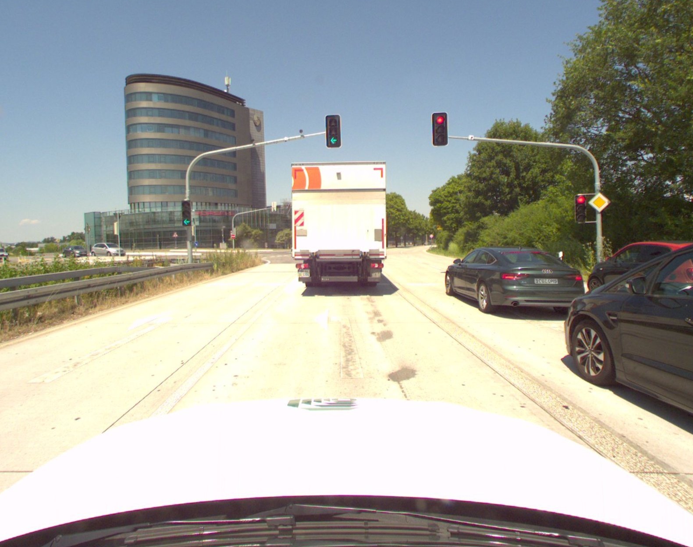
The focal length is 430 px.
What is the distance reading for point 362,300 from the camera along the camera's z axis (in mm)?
10951

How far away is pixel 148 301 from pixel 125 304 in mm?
600

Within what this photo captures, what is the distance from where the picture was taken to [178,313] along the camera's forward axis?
9052 millimetres

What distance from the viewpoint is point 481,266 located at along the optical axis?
981 cm

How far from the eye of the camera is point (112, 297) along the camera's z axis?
10733mm

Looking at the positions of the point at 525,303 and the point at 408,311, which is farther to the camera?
the point at 408,311

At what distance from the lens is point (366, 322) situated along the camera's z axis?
26.2 ft

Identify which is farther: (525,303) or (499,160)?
(499,160)

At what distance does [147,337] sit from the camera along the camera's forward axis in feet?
22.6

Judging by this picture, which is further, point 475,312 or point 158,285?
point 158,285

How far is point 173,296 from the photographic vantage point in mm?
12022

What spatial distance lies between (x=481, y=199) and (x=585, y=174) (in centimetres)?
2050

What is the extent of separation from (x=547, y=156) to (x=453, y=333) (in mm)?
18062

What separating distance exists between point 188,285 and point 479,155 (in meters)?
36.3

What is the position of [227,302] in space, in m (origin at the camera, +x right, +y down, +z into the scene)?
(-3.04, 0.72, 10.67)

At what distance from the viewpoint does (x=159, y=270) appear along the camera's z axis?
13.6 meters

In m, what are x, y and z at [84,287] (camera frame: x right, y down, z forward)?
(-6.13, 0.31, 9.56)

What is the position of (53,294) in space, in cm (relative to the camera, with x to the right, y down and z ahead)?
(-603, 43, 838)

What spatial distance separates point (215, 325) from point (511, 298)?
558 cm

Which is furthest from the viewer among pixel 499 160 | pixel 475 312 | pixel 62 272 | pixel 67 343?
pixel 499 160

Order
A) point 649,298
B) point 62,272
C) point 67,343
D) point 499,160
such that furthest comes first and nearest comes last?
point 499,160 → point 62,272 → point 67,343 → point 649,298

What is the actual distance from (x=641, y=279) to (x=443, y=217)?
202 ft

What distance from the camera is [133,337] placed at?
6757 millimetres
